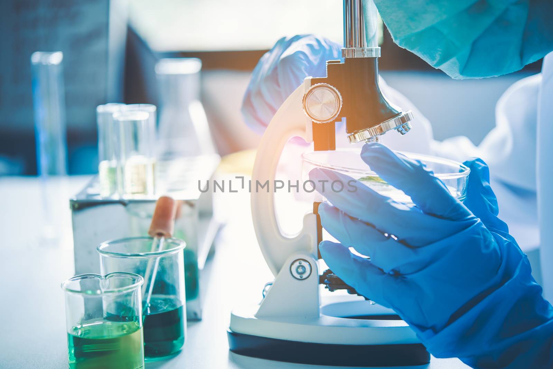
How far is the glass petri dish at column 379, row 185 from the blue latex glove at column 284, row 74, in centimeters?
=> I'd say 14.4 centimeters.
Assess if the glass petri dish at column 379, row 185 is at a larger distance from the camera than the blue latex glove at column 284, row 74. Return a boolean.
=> false
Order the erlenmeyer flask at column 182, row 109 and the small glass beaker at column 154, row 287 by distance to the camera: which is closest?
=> The small glass beaker is closer to the camera.
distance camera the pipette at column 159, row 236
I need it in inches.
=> It's roughly 19.1 inches from the lens.
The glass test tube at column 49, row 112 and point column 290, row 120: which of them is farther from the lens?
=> The glass test tube at column 49, row 112 is further away.
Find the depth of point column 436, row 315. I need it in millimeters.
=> Its depth is about 433 millimeters.
